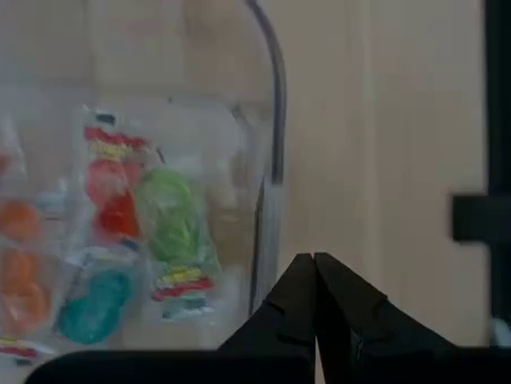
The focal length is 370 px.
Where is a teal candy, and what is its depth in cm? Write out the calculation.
Pixel: (91, 312)
Edges: (69, 338), (128, 278)
Apparent size = sqrt((128 - 69)**2 + (338 - 278)**2) = 84 px
Physical size ~ 4.6 cm
Distance from the camera = focal length * physical size / apparent size = 370 * 4.6 / 84 = 20.3 cm
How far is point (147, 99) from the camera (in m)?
0.18
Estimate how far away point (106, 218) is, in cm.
19.0
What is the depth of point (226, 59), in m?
0.18
